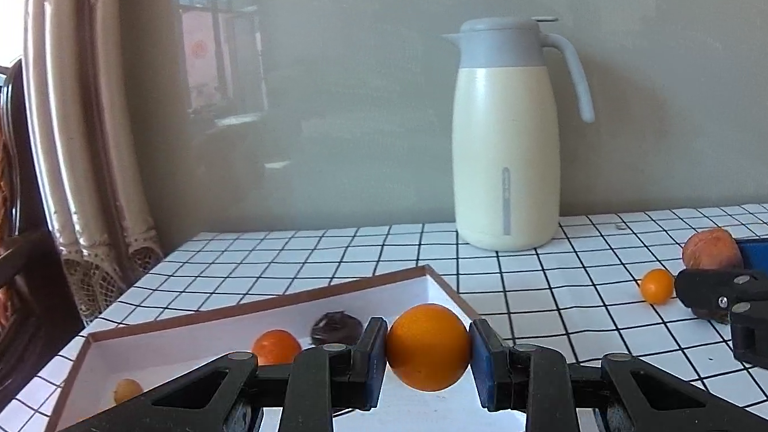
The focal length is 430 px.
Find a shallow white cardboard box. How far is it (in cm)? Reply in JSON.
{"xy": [153, 354], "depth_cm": 31.9}
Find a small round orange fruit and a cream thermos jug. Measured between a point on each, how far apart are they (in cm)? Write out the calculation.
Small round orange fruit: pixel (427, 348), depth ≈ 13.4 cm
Cream thermos jug: pixel (504, 118), depth ≈ 46.1 cm
Difference in the image plane ≈ 17.9 cm
Depth difference = 46.1 - 13.4 = 32.7 cm
Distance = √(difference in the image plane² + depth difference²) = √(17.9² + 32.7²) = 37.3 cm
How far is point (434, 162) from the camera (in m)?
0.618
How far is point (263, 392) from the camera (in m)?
0.091
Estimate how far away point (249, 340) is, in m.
0.349
